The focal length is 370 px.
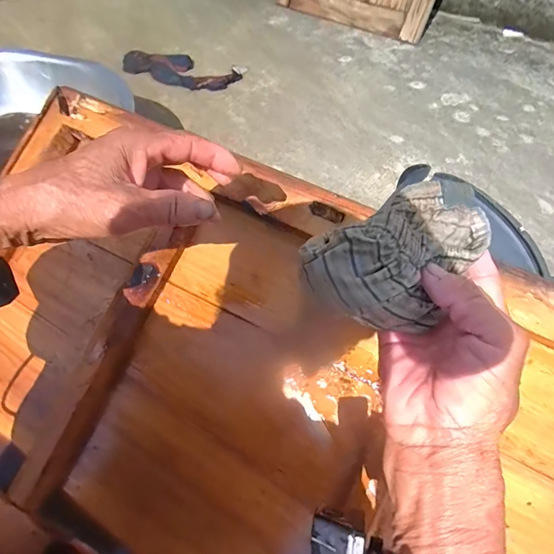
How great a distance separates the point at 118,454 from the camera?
0.409 meters

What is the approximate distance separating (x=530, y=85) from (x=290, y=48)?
670mm

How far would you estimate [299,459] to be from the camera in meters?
0.366

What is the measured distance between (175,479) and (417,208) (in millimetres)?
371

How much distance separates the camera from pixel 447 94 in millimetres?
946

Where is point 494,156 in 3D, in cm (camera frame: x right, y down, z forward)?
(48.9, -27.2, 82.4)

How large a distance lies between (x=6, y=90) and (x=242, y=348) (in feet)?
2.444

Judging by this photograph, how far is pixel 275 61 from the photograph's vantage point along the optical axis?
106.4 cm

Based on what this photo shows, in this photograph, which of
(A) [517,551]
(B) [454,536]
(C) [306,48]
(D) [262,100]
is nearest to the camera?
(B) [454,536]

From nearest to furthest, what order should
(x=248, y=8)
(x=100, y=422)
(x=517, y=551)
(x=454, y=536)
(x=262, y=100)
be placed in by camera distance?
(x=454, y=536) → (x=517, y=551) → (x=100, y=422) → (x=262, y=100) → (x=248, y=8)

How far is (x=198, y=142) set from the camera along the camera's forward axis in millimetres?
239

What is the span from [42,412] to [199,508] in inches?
8.03

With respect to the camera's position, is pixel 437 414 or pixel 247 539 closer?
pixel 437 414

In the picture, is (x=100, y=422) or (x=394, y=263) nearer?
(x=394, y=263)

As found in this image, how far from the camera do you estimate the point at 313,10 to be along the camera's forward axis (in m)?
1.135

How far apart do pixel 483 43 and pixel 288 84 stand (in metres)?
0.662

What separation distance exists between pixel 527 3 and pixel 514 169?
715 mm

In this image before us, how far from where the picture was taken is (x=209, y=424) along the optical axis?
0.402 metres

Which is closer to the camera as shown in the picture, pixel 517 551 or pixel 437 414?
pixel 437 414

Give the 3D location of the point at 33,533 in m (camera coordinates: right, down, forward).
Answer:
(-0.244, 0.256, 0.365)

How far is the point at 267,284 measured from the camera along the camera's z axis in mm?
406

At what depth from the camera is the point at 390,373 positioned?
21.4cm

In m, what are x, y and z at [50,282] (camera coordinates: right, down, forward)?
(-0.276, 0.007, 0.445)
